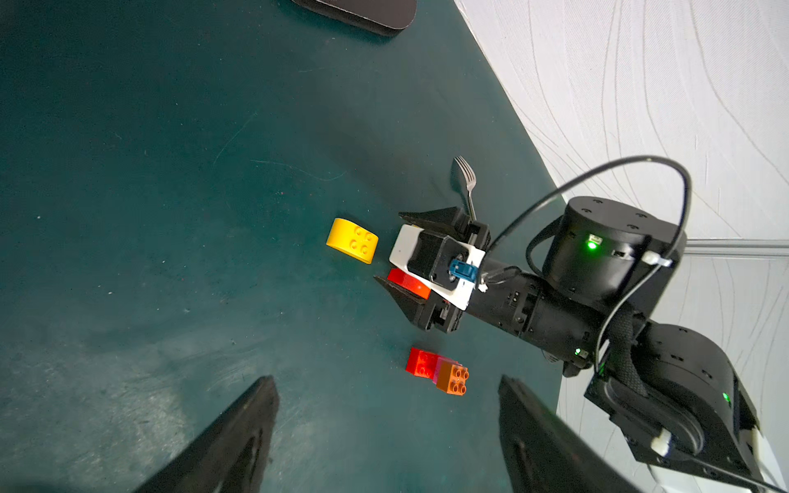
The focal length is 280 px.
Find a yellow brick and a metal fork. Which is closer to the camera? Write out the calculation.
Yellow brick: at (351, 238), depth ≈ 31.8 cm
Metal fork: at (469, 177), depth ≈ 46.5 cm
Depths: 31.8 < 46.5
Answer: yellow brick
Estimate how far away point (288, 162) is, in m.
0.294
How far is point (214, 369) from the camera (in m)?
0.250
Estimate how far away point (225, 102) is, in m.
0.258
